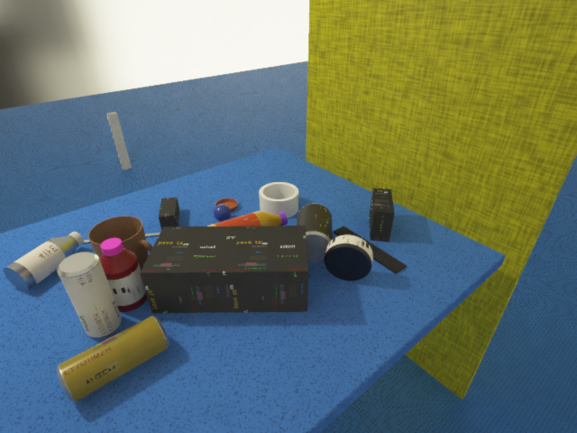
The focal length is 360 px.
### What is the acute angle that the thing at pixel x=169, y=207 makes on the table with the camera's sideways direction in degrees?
78°

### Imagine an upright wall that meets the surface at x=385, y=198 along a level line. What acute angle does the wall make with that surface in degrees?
90°

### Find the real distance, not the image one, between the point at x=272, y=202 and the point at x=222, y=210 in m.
0.115 m

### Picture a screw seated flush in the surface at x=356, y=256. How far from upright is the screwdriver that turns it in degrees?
90°

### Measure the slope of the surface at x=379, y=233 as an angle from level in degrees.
90°

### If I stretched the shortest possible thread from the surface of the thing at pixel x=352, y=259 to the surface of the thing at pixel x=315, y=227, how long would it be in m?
0.007 m

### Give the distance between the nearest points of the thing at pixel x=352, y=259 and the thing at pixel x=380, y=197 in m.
0.105 m

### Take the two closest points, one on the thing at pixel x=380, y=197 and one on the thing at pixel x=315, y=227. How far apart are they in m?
0.083 m

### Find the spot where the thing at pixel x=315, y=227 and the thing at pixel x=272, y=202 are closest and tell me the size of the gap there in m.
0.058 m

